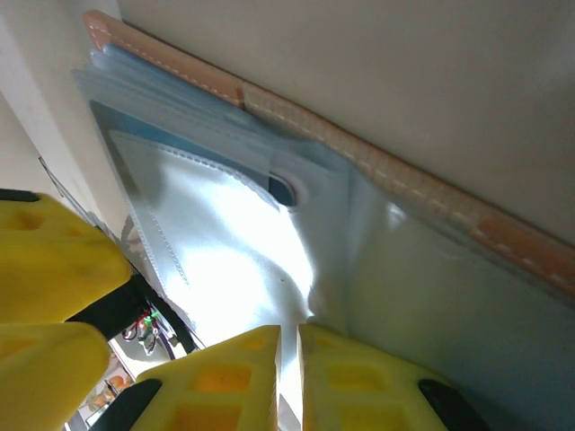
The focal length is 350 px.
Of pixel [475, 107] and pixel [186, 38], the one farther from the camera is pixel [186, 38].
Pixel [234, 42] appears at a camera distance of 2.5 inches.
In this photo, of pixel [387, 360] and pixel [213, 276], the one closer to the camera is pixel [387, 360].
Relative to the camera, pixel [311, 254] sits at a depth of 2.8 inches.
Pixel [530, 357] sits 2.0 inches from the camera.
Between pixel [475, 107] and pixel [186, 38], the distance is 2.4 inches.
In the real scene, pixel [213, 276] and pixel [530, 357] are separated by 3.6 inches, point to point.
